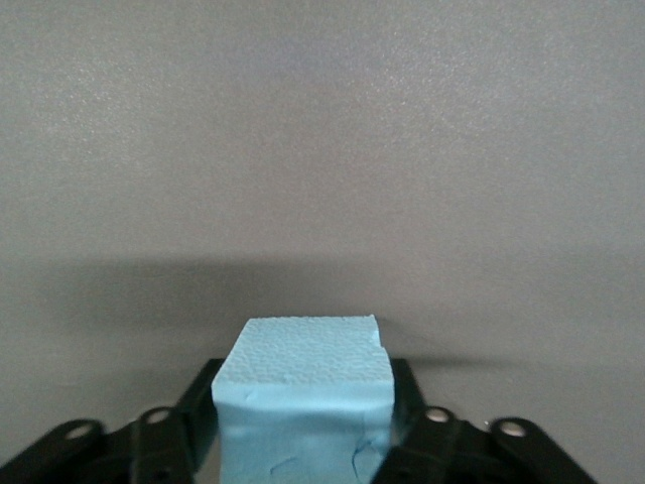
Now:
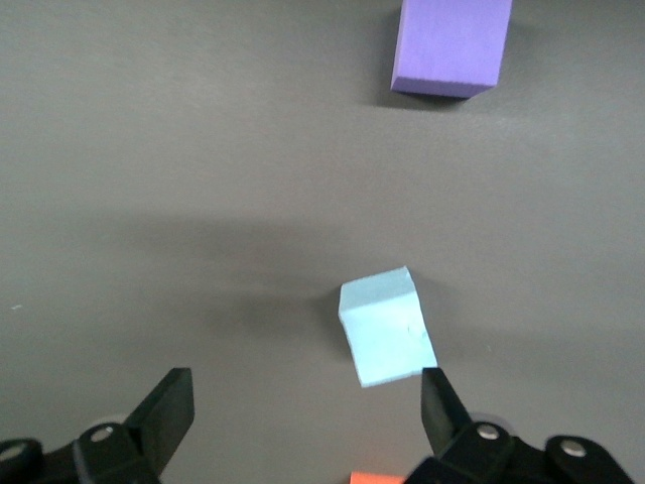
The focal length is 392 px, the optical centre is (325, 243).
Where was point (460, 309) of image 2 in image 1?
[426, 353]
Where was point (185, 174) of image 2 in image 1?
out of view
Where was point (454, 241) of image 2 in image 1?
[397, 228]
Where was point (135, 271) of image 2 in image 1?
out of view
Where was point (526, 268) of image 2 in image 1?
[535, 263]
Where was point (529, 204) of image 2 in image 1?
[523, 143]
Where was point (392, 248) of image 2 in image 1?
[286, 254]
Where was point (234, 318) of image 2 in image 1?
[17, 418]
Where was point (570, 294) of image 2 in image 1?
[620, 303]
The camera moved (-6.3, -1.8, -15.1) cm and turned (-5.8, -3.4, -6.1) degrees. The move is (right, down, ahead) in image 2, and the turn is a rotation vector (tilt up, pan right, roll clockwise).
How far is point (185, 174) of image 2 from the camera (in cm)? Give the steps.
In image 1: out of view, so can't triangulate
Depth by eye ≈ 33.0 cm
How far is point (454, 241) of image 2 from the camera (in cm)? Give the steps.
In image 1: (397, 228)
Lens distortion: small
With the camera's turn undone = (397, 228) rotated by (5.8, 3.4, 6.1) degrees = (425, 197)
Parallax in y = 197 - 241 = -44 px
Pixels from centre = 197 - 243 = -46 px
Depth = (focal length · move down - pixels from centre · move ahead) / parallax = (392 · (-1.8) - (-46) · (-15.1)) / (-44) = (-705.6 - 694.6) / (-44) = -1400.2 / (-44) = 31.8 cm
